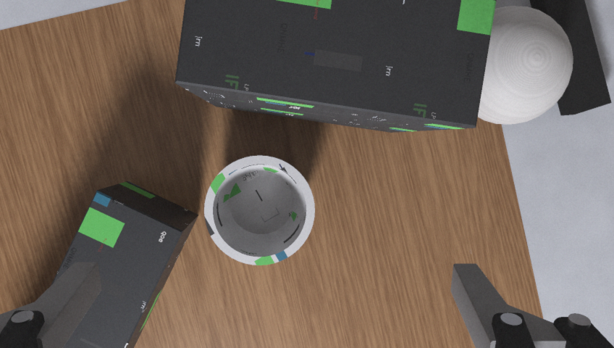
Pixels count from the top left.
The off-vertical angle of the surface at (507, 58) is 67°.
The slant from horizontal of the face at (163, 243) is 0°.
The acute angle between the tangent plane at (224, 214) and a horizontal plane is 78°.
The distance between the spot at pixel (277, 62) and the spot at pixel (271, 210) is 0.156 m.
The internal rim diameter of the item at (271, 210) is 0.051 m.
